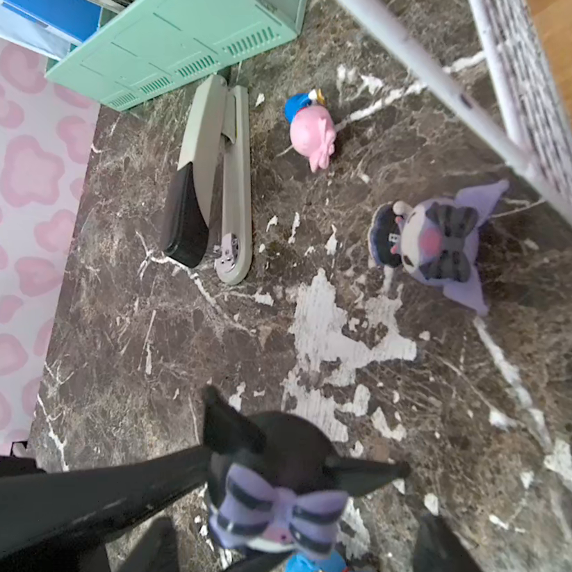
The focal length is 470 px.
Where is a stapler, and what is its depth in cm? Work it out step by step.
Location: (216, 121)
Opposite edges: (206, 78), (206, 250)
Size in the image = 250 - 78 = 172 px
Physical size ≈ 13.0 cm
Distance = focal length × physical size / size in the image = 470 × 13.0 / 172 = 35.5 cm
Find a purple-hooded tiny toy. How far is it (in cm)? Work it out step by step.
Location: (425, 240)
Opposite edges: (371, 227), (478, 245)
Size in the image = √((478 - 371)² + (245 - 227)²) = 109 px
Physical size ≈ 5.1 cm
Distance = focal length × physical size / size in the image = 470 × 5.1 / 109 = 22.0 cm
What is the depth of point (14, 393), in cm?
65.6
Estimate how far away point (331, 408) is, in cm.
26.8
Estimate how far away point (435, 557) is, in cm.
8.2
